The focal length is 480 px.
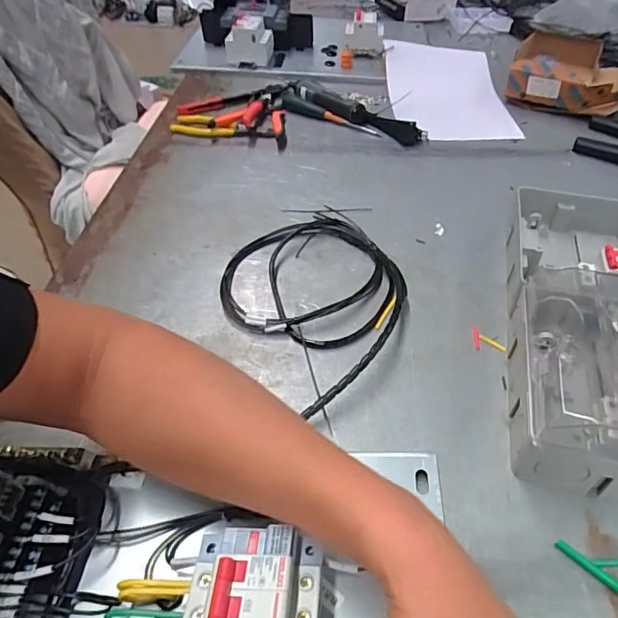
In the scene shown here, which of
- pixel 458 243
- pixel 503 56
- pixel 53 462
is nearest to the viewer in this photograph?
pixel 53 462

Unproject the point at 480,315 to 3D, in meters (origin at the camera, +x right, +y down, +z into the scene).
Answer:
(0.193, 0.007, 0.522)

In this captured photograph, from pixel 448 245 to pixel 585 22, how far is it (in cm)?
89.1

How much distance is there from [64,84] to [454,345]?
2.878ft

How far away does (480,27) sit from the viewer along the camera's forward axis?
103.5cm

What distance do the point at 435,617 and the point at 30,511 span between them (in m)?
0.278

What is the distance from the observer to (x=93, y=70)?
100.2 centimetres

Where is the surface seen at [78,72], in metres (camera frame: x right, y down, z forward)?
(-0.442, -0.462, 0.969)

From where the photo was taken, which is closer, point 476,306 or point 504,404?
point 504,404

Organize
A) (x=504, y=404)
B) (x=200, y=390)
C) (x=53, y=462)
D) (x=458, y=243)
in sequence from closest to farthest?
(x=200, y=390)
(x=53, y=462)
(x=504, y=404)
(x=458, y=243)

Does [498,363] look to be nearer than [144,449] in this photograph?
No

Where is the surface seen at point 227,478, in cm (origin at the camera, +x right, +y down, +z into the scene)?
(-4.6, 10.0, 30.1)

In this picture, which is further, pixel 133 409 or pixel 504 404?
pixel 504 404

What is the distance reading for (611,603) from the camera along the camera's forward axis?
0.329 metres

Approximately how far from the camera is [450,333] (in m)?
0.506

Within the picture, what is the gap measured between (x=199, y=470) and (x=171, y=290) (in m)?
0.277

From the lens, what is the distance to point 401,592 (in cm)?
24.1

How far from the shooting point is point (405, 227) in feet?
2.007

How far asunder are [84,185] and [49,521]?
0.717 m

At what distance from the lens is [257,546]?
0.307m

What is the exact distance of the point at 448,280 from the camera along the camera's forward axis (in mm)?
561

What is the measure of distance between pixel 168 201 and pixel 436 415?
45.0 centimetres

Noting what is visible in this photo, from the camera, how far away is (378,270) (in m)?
0.553
